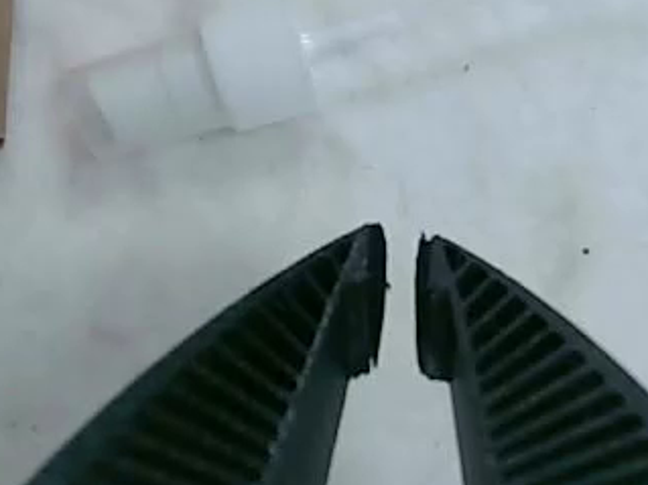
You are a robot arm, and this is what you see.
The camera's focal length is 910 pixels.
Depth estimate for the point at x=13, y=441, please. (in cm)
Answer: I'd estimate 17.7 cm.
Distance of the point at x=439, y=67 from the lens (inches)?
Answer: 7.5 in or so.
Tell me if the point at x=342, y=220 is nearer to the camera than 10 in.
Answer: Yes
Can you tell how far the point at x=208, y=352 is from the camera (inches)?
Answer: Looks like 4.4 in.
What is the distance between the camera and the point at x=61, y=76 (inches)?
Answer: Somewhere near 7.8 in.
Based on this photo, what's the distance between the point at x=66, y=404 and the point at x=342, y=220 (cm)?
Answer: Just about 6.1 cm.
